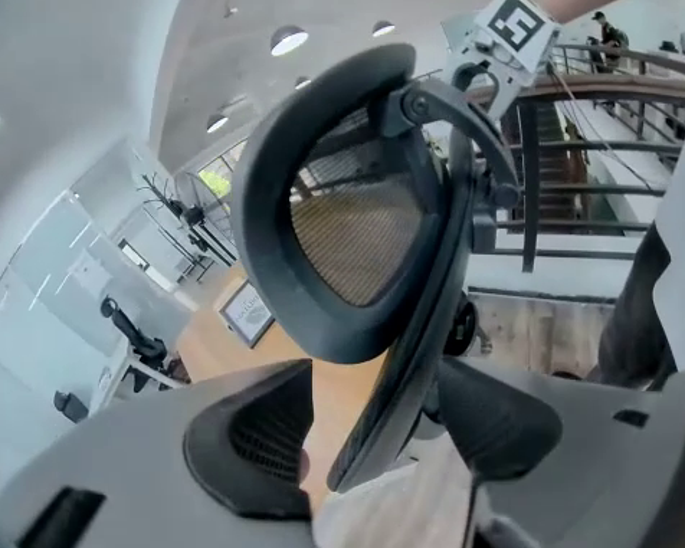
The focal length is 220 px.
**Question:** In this picture, how far from the camera is point x=225, y=84? Don't use digits.
**Answer:** three hundred seventy-nine centimetres

**Question:** In this picture, how far from the camera is point x=521, y=302? Don't use digits.
**Answer:** ninety-five centimetres

**Question:** In this picture, how far from the camera is point x=184, y=315? Don't use digits.
**Answer:** two hundred sixty-four centimetres

**Question:** In this picture, how far from the camera is point x=229, y=143? Don't use digits.
**Answer:** four hundred sixty-six centimetres

**Question:** In this picture, how far from the camera is point x=183, y=318? Don't use digits.
**Answer:** two hundred sixty-three centimetres

**Question:** In this picture, how far from the camera is point x=550, y=355? Don't use digits.
**Answer:** seventy-two centimetres

**Question:** I want to know how far point x=563, y=322 is from the camera. Don't use digits.
**Answer:** seventy-five centimetres

**Question:** how far away is point x=229, y=143 from point x=184, y=315
Don't use digits.
**Answer:** four hundred thirty-one centimetres

